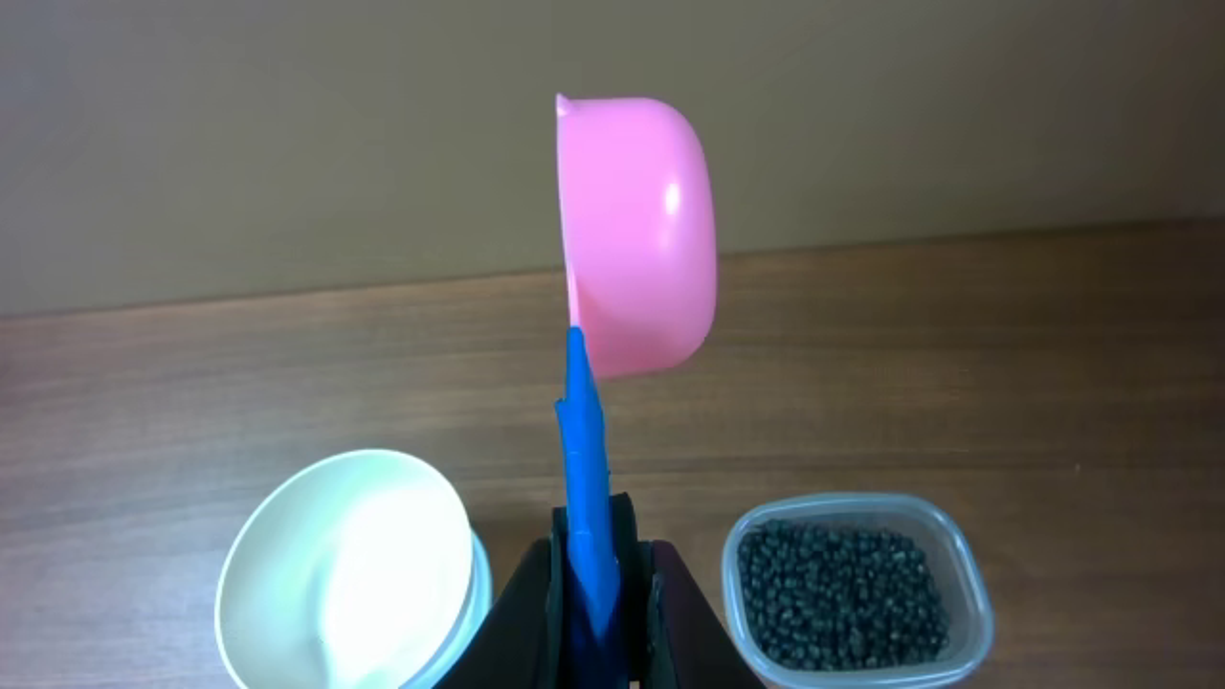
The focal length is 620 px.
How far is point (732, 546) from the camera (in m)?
0.419
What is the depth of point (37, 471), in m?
0.579
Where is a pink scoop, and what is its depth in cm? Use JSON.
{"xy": [615, 221], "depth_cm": 11.3}
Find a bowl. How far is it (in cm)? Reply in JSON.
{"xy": [869, 510], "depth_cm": 43.2}
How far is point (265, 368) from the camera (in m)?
0.624
